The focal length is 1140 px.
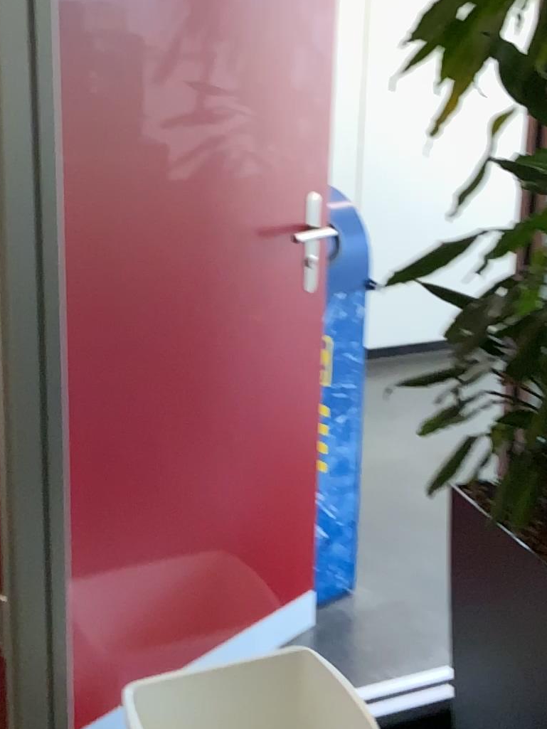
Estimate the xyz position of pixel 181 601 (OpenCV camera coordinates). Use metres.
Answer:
(-0.20, 0.52, 2.54)

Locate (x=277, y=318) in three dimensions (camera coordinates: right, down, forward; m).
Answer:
(0.01, -0.10, 2.57)

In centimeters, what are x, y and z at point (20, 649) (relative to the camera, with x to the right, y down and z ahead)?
(-46, 52, 212)

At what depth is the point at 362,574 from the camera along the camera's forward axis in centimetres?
325

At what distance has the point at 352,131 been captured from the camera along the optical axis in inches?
182

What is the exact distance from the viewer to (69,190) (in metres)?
2.03

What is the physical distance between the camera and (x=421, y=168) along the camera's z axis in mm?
4638

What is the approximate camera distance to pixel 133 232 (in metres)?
2.17

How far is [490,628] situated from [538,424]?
47cm

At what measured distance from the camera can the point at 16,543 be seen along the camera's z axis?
6.82 feet

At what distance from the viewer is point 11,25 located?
1718 mm

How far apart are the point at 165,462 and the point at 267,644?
61 cm

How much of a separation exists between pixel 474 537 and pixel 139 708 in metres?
0.71

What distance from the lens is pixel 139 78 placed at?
208 centimetres

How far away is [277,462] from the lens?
8.86 feet
